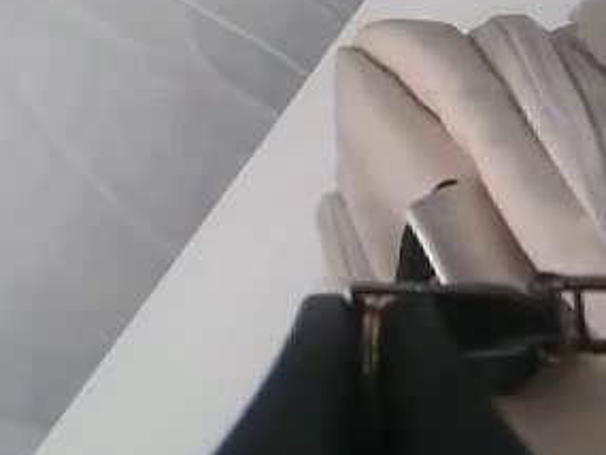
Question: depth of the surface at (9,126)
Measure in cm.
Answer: 62.1cm or so.

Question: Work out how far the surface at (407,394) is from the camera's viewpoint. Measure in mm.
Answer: About 95mm.

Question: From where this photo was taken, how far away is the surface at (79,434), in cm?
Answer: The surface at (79,434) sits about 65.8cm away.

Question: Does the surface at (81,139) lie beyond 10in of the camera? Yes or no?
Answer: yes

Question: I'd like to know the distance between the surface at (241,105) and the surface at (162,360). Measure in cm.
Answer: Approximately 16.8cm.

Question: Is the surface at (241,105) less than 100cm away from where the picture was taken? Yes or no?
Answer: yes

